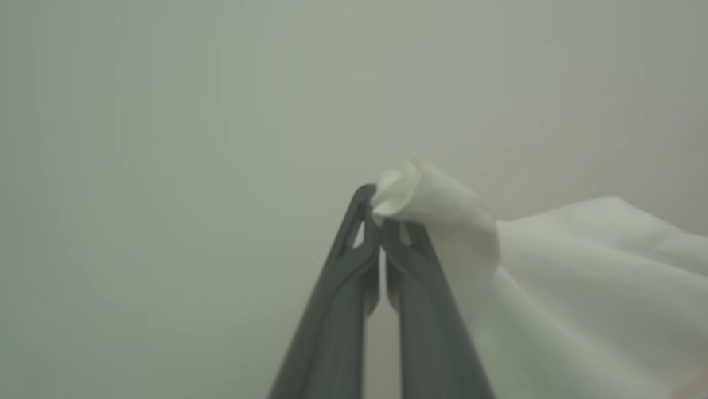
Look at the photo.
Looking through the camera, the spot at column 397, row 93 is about 26.7 cm away.
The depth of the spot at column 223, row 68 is 27.3 cm.
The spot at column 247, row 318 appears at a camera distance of 29.9 cm.
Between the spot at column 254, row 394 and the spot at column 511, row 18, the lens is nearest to the spot at column 511, row 18.
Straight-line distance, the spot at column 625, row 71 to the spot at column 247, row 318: 32.5 cm.
